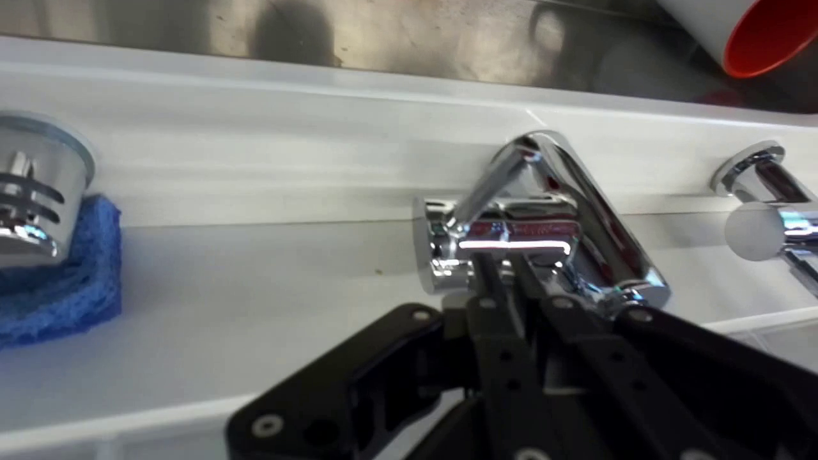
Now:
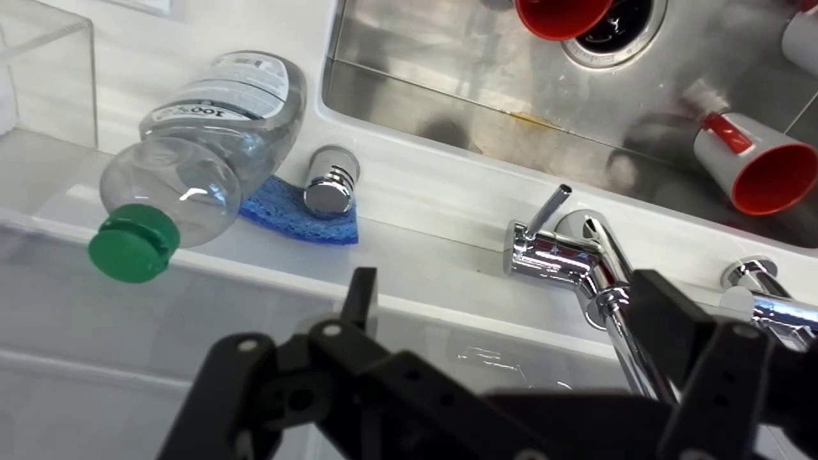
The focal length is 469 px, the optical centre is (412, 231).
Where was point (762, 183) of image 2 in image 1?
[754, 28]
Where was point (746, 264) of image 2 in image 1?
[748, 158]
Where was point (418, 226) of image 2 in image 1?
[260, 216]
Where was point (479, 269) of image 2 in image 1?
[380, 267]
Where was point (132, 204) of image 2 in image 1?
out of view
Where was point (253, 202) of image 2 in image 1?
out of view
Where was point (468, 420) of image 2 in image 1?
on the gripper
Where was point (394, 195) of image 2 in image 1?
[190, 178]
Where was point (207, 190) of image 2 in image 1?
out of view
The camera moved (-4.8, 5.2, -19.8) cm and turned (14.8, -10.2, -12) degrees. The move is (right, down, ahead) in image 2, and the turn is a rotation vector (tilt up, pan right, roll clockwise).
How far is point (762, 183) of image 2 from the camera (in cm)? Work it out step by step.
Match in image 1: (754, 28)
Lens distortion: small
Without the rotation = (754, 28) rotated by (-14.8, 10.2, 12) degrees = (902, 228)
Shift in x = 902 - 762 = 140 px
Pixels from centre = 902 - 412 = 490 px
Depth = (focal length * move right - pixels from centre * move ahead) / shift = (469 * (-4.8) - 490 * (-19.8)) / 140 = (-2251.2 - (-9702)) / 140 = 7450.8 / 140 = 53.2 cm
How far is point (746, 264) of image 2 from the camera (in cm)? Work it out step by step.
Match in image 1: (748, 158)
Lens distortion: small
Without the rotation = (748, 158) rotated by (-14.8, 10.2, 12) degrees = (897, 372)
Shift in x = 897 - 746 = 151 px
Pixels from centre = 897 - 412 = 485 px
Depth = (focal length * move right - pixels from centre * move ahead) / shift = (469 * (-4.8) - 485 * (-19.8)) / 151 = (-2251.2 - (-9603)) / 151 = 7351.8 / 151 = 48.7 cm
